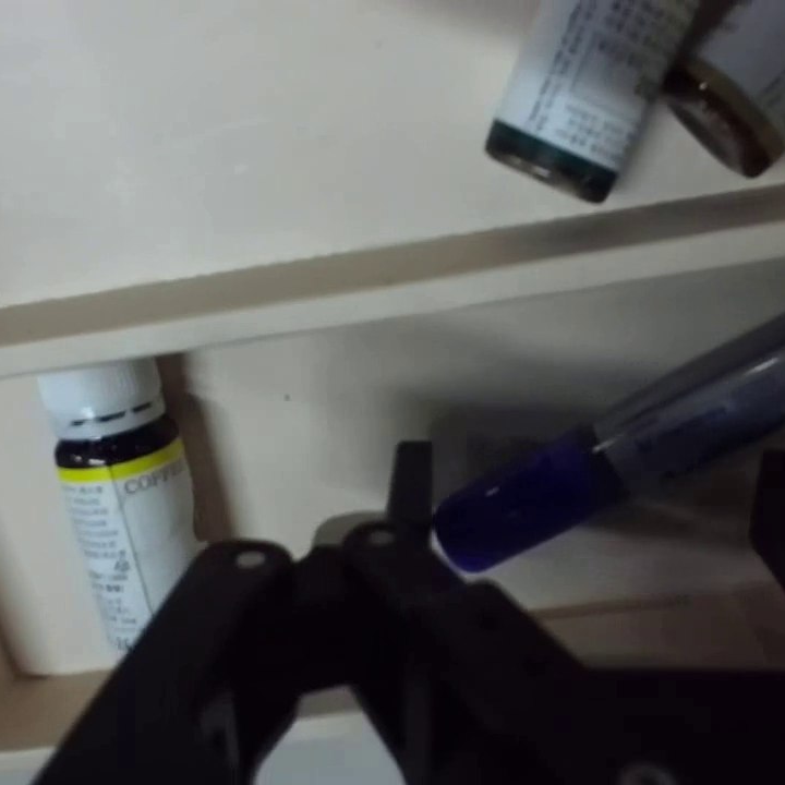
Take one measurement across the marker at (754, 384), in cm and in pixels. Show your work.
Physical size: about 1.9 cm
Endpoints: (732, 340), (778, 430)
Apparent size = sqrt((778 - 732)^2 + (430 - 340)^2) = 101 px
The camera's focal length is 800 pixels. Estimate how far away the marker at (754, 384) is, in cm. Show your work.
Depth = focal length * physical size / apparent size = 800 * 1.9 / 101 = 15.0 cm
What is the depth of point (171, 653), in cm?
9.4
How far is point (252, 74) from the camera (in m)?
0.147
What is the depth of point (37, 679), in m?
0.192
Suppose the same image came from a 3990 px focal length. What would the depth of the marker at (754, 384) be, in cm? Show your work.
Depth = focal length * physical size / apparent size = 3990 * 1.9 / 101 = 75.1 cm
